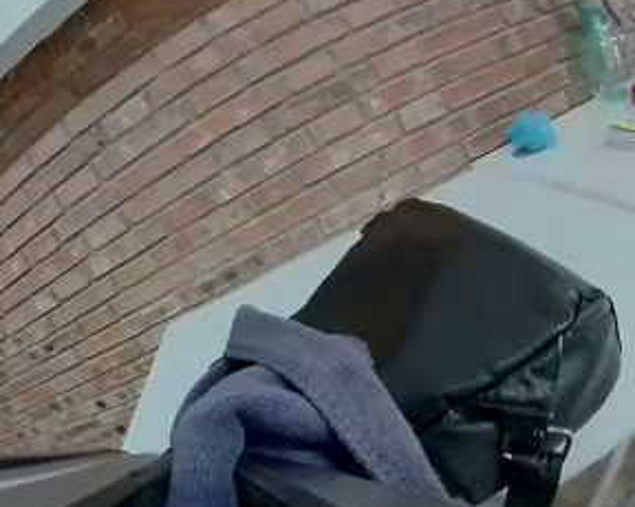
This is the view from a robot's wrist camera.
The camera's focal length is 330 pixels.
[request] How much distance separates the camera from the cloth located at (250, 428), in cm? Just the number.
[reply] 9.1
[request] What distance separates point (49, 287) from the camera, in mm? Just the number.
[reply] 642
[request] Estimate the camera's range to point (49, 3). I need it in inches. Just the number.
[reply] 15.1
